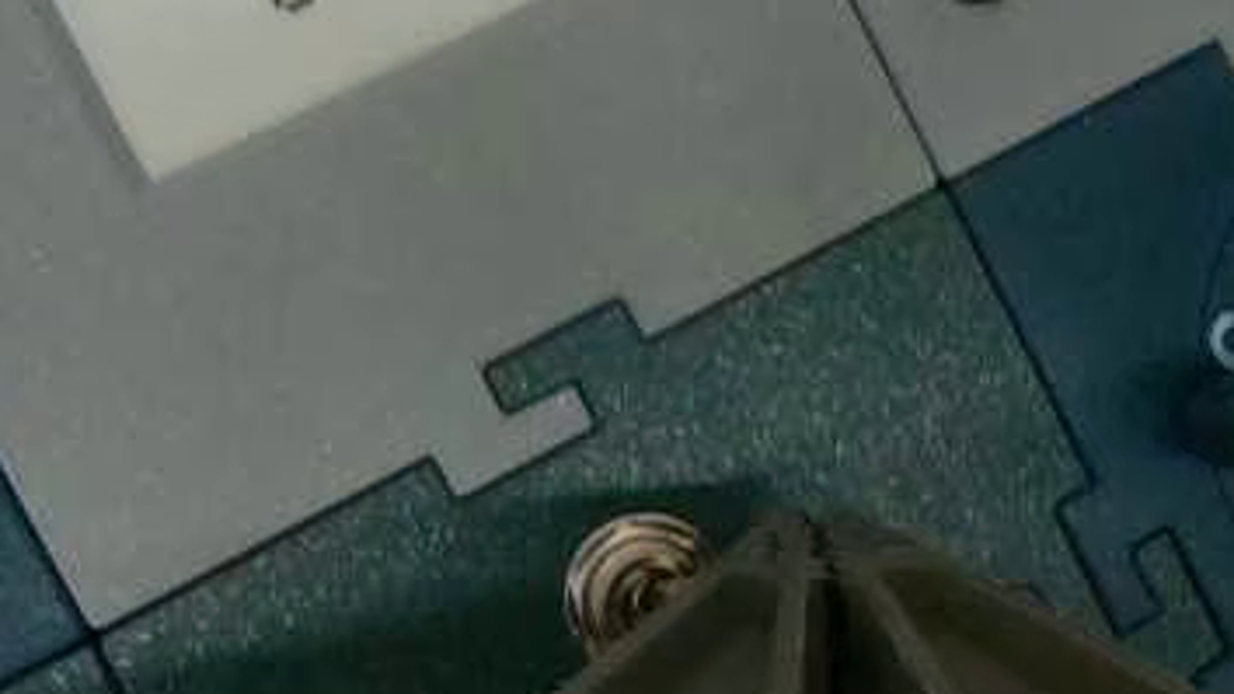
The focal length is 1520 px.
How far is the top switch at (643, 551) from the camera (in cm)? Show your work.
Real span ~ 1.6 cm
Opposite edges: (568, 616), (685, 516)
Span in pixels = sqrt((685 - 568)**2 + (616 - 516)**2) = 154 px
Distance = focal length * real span / span in pixels = 1520 * 1.6 / 154 = 15.8 cm
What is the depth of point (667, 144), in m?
0.160
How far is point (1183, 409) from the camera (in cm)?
17.0
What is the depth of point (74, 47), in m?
0.149
